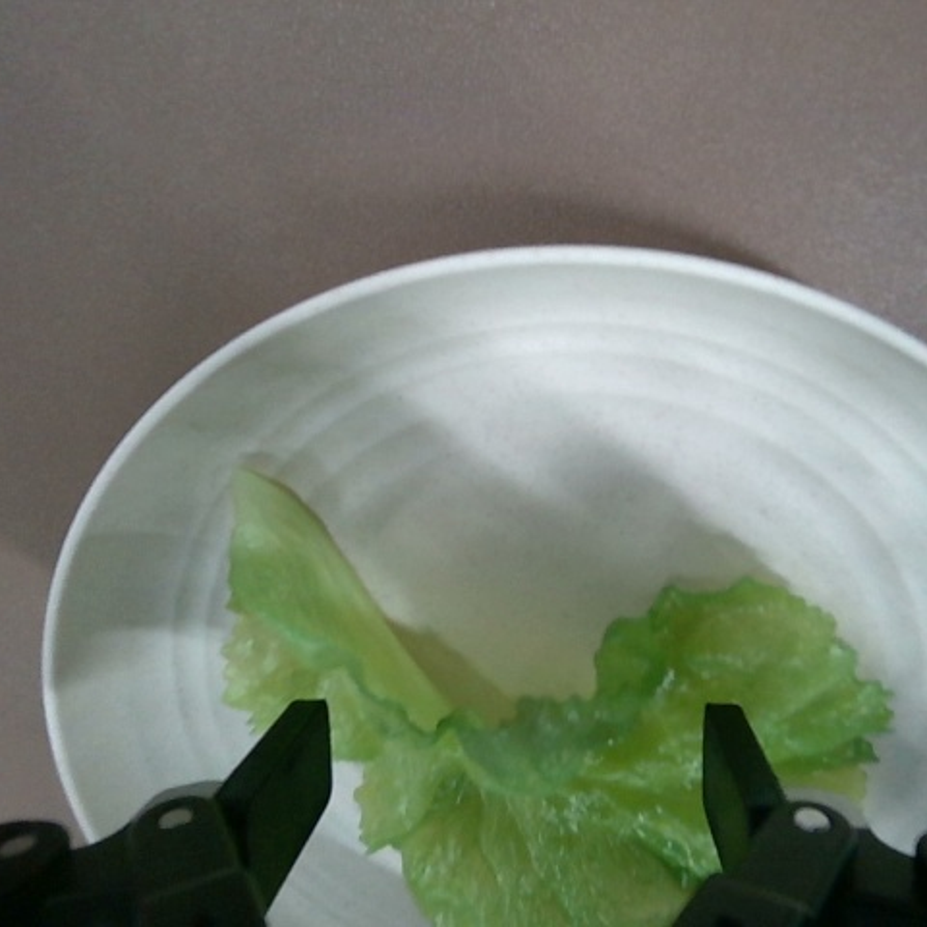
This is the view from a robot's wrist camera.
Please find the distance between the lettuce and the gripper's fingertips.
About 2.2 centimeters.
